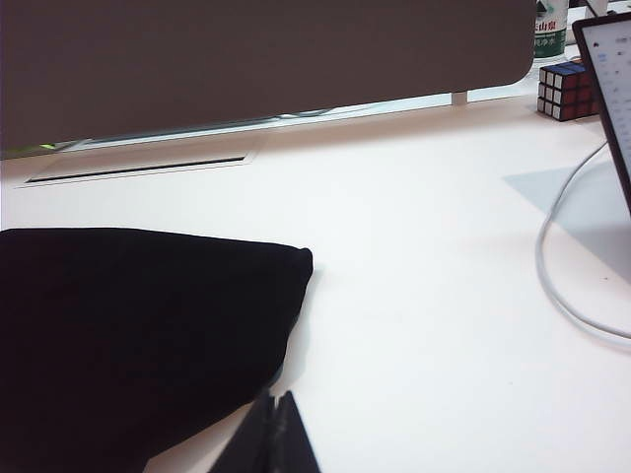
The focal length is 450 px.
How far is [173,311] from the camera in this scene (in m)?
0.35

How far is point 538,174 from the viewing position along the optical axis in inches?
19.36

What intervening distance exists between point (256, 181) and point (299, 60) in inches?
9.02

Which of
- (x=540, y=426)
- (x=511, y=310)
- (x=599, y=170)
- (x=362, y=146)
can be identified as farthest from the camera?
(x=362, y=146)

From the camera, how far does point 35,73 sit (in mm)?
722

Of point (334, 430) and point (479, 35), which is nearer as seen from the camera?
point (334, 430)

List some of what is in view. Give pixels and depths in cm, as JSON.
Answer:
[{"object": "green bottle", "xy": [550, 30], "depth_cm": 75.8}]

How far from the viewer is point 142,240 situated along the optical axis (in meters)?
0.44

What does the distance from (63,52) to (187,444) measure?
2.231ft

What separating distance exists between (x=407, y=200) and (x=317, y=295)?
17.6 centimetres

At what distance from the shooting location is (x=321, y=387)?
28.5cm

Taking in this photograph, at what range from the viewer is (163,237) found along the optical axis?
0.44 m

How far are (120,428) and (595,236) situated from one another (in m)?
0.38

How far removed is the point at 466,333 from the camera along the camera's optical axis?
1.006 ft

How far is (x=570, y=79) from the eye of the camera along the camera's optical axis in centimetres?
58.9

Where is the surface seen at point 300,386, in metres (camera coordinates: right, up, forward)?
(-0.013, -0.098, 0.289)

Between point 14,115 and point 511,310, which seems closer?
point 511,310

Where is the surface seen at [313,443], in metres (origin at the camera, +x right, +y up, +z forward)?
(-0.005, -0.118, 0.254)
